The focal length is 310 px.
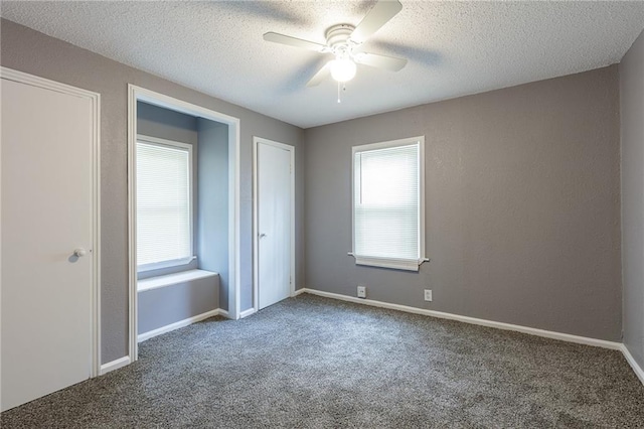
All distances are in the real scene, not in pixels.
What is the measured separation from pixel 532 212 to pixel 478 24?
72.0 inches

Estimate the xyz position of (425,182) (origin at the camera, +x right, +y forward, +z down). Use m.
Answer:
(1.18, 3.56, -0.36)

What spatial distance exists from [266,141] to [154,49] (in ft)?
5.62

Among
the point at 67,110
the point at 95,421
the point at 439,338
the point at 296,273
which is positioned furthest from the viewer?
the point at 296,273

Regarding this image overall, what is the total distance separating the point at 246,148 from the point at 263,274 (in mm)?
1551

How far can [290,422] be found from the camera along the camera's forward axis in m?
1.80

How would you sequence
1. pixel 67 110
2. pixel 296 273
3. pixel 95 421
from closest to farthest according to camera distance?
pixel 95 421 < pixel 67 110 < pixel 296 273

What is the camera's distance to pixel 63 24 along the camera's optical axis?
2002 mm

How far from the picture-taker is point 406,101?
3477mm

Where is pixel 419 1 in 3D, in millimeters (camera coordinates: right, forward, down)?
(558, 1792, -1223)

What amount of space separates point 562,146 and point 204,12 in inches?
122

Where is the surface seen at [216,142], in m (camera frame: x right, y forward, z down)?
(-1.27, 3.77, -0.87)

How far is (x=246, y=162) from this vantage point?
3648 millimetres

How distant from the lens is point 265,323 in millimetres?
3379

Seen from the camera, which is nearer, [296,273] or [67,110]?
[67,110]

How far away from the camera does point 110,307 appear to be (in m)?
2.43

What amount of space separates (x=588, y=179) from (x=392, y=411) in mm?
2553

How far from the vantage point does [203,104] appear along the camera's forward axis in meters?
3.18

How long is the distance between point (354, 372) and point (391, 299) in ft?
5.27

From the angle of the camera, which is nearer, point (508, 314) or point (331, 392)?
point (331, 392)

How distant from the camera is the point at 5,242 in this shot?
6.27ft

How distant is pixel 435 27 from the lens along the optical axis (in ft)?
6.73
